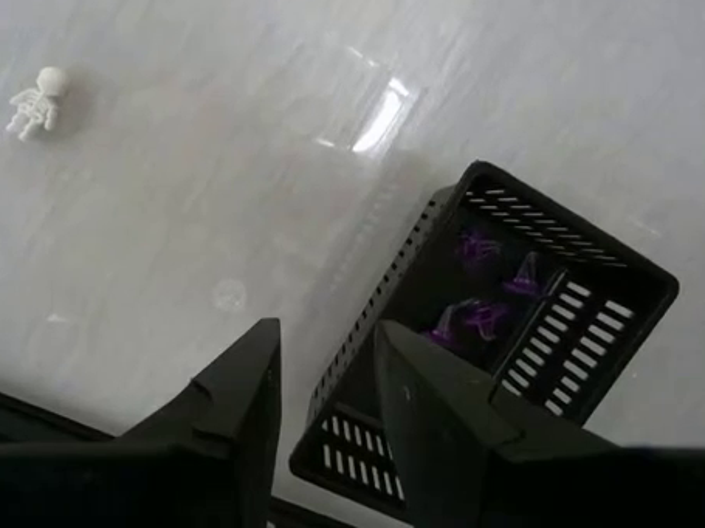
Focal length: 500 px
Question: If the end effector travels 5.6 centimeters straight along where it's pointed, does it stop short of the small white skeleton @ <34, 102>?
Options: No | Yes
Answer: Yes

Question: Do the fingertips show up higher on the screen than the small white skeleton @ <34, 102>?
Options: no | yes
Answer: no

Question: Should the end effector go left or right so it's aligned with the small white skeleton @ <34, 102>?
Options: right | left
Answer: left

